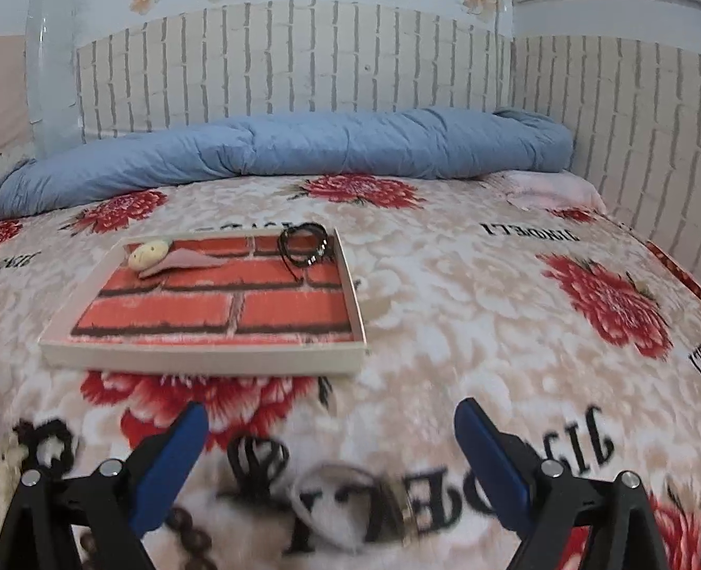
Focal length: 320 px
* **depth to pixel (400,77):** 1072mm
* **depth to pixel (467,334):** 312mm
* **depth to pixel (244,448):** 199mm
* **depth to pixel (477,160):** 816mm
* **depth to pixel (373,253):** 449mm
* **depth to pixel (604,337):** 321mm
